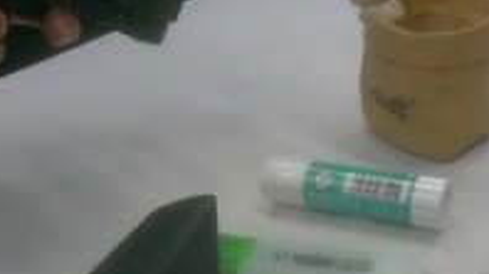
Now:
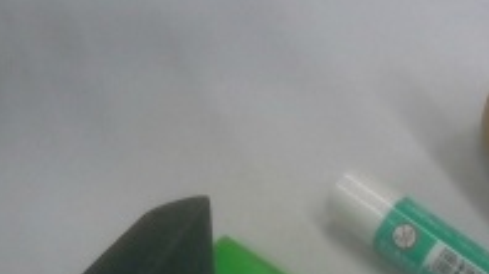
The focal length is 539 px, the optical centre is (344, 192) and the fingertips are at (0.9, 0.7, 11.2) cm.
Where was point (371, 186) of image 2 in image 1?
[289, 162]
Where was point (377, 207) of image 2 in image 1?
[297, 173]
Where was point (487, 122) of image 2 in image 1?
[365, 109]
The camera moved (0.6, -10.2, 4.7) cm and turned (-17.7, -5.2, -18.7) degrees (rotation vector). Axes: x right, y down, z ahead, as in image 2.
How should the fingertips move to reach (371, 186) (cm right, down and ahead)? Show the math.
Same point in image 1: (289, 162)
Lens distortion: small
With the camera's turn undone = (289, 162) rotated by (17.7, 5.2, 18.7) degrees = (377, -20)
Disparity in y = -20 - 186 = -206 px
Pixels from centre = -20 - 192 = -212 px
Depth = (focal length × move down - pixels from centre × move ahead) / disparity = (539 × (-10.2) - (-212) × 4.7) / (-206) = (-5497.8 - (-996.4)) / (-206) = -4501.4 / (-206) = 21.9 cm
Right of the camera = (x - centre x) × depth / focal length = (371 - 344) × 21.9 / 539 = 1.1 cm
Down from the camera = (y - centre y) × depth / focal length = (186 - 192) × 21.9 / 539 = -0.2 cm
Offset = (right, down, depth) - fingertips = (1.1, -0.2, 21.9) - (0.9, 0.7, 11.2) = (0.2, -0.9, 10.7) cm
Between the fingers? no
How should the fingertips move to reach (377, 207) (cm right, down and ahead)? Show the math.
Same point in image 1: (297, 173)
Lens distortion: small
With the camera's turn undone = (297, 173) rotated by (17.7, 5.2, 18.7) degrees = (381, -5)
Disparity in y = -5 - 207 = -212 px
Pixels from centre = -5 - 192 = -197 px
Depth = (focal length × move down - pixels from centre × move ahead) / disparity = (539 × (-10.2) - (-197) × 4.7) / (-212) = (-5497.8 - (-925.9)) / (-212) = -4571.9 / (-212) = 21.6 cm
Right of the camera = (x - centre x) × depth / focal length = (377 - 344) × 21.6 / 539 = 1.3 cm
Down from the camera = (y - centre y) × depth / focal length = (207 - 192) × 21.6 / 539 = 0.6 cm
Offset = (right, down, depth) - fingertips = (1.3, 0.6, 21.6) - (0.9, 0.7, 11.2) = (0.4, -0.1, 10.4) cm
Between the fingers? no
